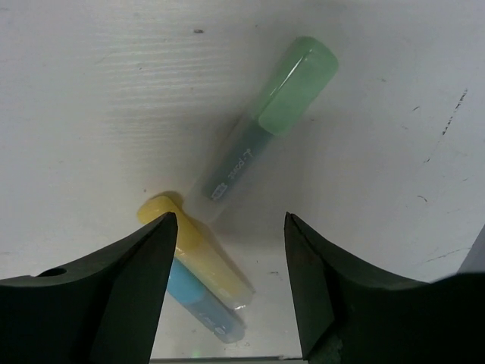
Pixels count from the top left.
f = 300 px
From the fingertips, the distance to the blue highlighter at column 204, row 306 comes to 11.3 cm.
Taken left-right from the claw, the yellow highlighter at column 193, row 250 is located 2.6 cm to the left.
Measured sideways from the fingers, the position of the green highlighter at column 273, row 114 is 2.1 cm to the right.
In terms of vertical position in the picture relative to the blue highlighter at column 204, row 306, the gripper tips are further up.
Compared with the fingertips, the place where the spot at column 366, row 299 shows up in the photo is lower.
